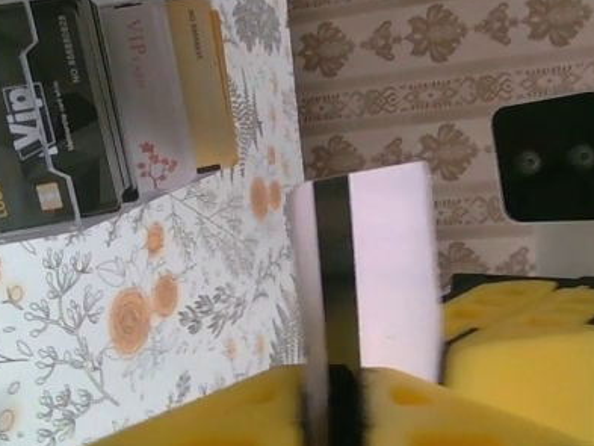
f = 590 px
How far is the card at (378, 269) from me, looking through this camera?
A) 144 mm B) 100 mm
Answer:
B
What's the front-to-back distance from the point at (180, 74) to the point at (507, 262), relative to the camera?
A) 384 mm B) 81 mm C) 177 mm
Answer:
A
Could you check which is nearer to the camera, the point at (148, 395) or the point at (120, 91)?
A) the point at (120, 91) B) the point at (148, 395)
Answer:
A
Would you say the point at (68, 80) lies more than 580 mm from where the camera is?
A) No B) Yes
Answer:
A
